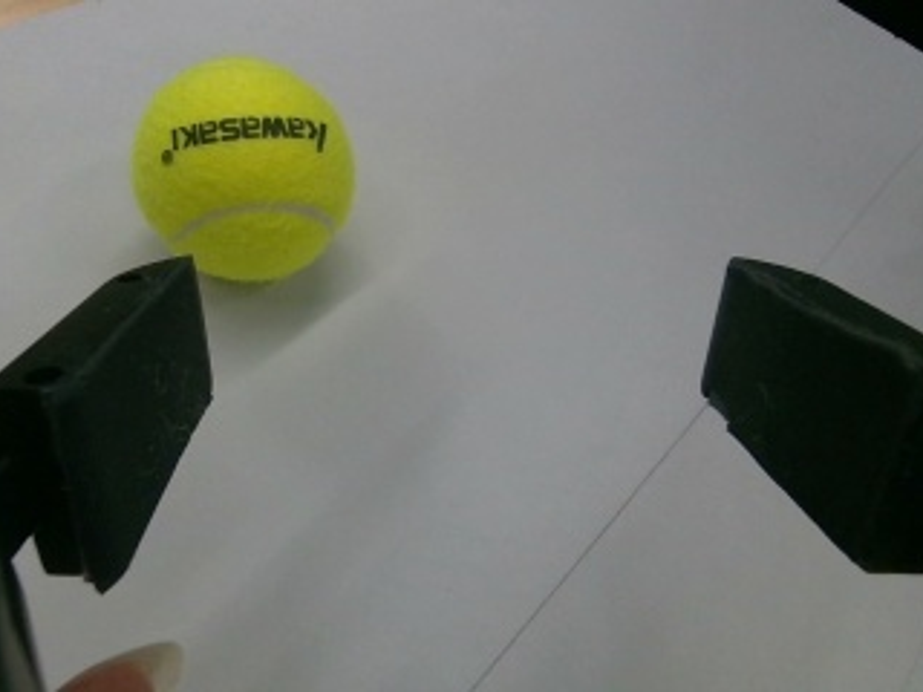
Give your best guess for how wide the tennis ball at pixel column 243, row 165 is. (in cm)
6.2 centimeters
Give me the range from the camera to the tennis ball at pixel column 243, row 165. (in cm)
16.5 centimeters
